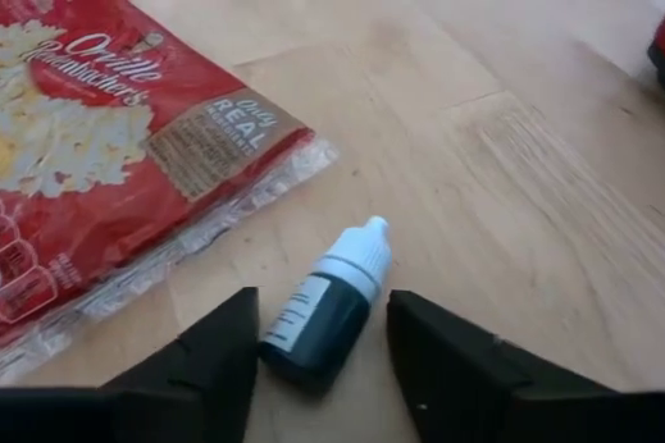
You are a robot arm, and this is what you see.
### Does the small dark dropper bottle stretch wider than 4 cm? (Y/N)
N

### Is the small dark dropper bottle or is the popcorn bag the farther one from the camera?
Between the small dark dropper bottle and the popcorn bag, the greater distance from the camera belongs to the popcorn bag.

